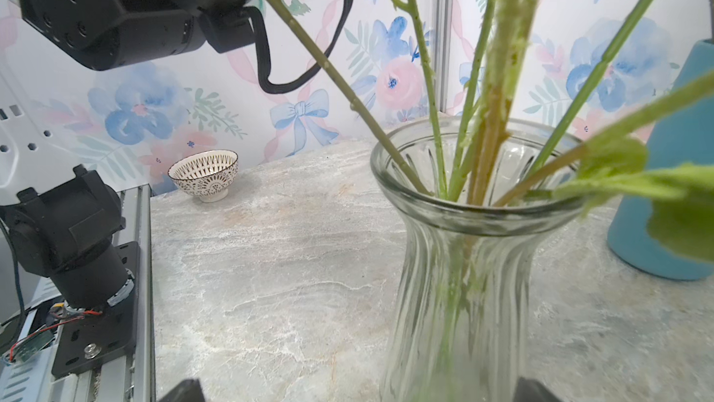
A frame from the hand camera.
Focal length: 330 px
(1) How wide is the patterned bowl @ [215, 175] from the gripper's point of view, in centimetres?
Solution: Roughly 12 centimetres.
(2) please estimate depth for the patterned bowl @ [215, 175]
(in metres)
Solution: It's roughly 0.53 metres from the lens.
